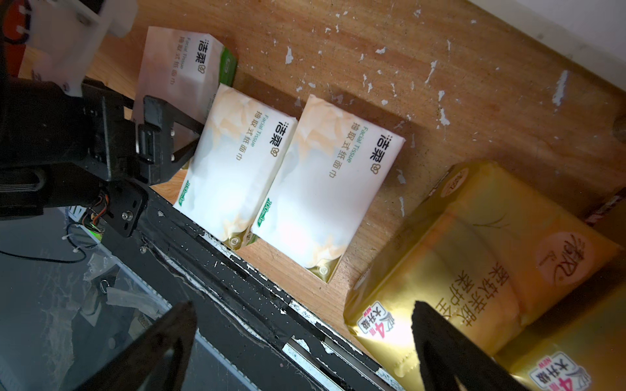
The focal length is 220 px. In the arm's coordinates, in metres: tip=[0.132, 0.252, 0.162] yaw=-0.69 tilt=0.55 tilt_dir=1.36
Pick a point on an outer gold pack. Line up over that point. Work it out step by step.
Outer gold pack: pixel (490, 253)
Going straight down, the gripper lands at: (338, 255)
Gap right in the picture ≈ 0.099 m
Gap up in the picture ≈ 0.015 m
Picture right, in the arm's axes = (cos(yaw), sin(yaw)) = (cos(-0.69), sin(-0.69)) = (0.771, -0.637)
Picture up, in the arm's axes = (-sin(yaw), cos(yaw)) = (0.637, 0.771)
Move = gap right * picture right + gap up * picture up = 0.099 * (0.771, -0.637) + 0.015 * (0.637, 0.771) = (0.086, -0.051) m
Goal = tip + move = (0.132, 0.252) + (0.086, -0.051) = (0.218, 0.201) m
Length of the move = sqrt(0.086^2 + (-0.051)^2) = 0.100 m
Lined up already (within 0.02 m)? 0.100 >= 0.02, so no
